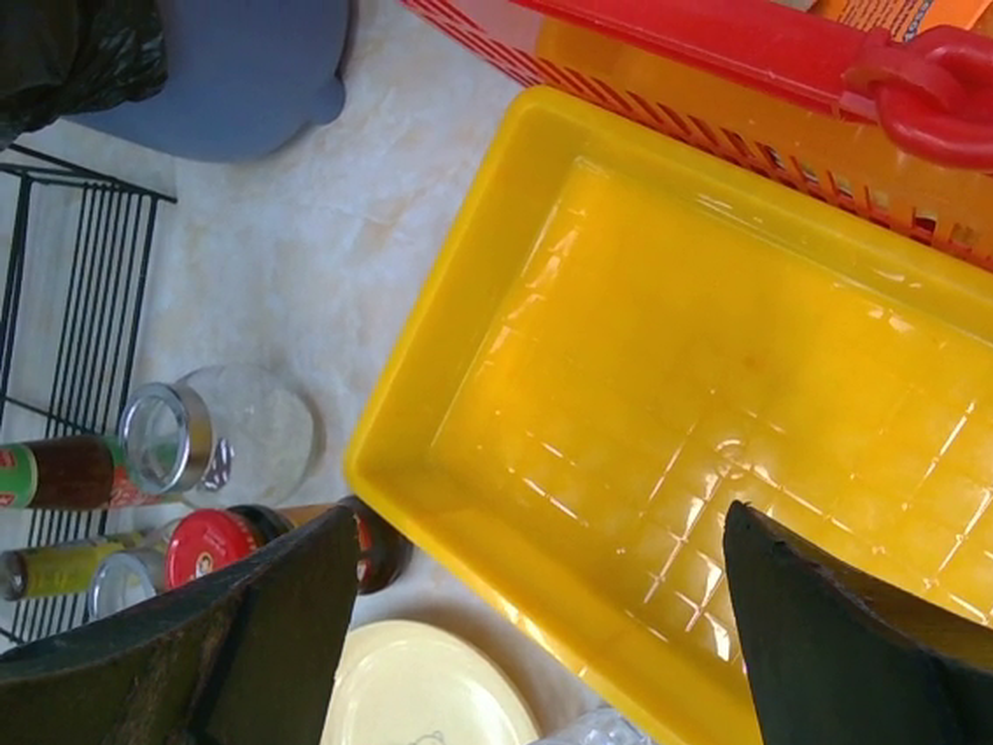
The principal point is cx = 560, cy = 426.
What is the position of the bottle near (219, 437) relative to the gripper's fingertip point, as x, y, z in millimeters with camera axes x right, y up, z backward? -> (-204, 13, -268)
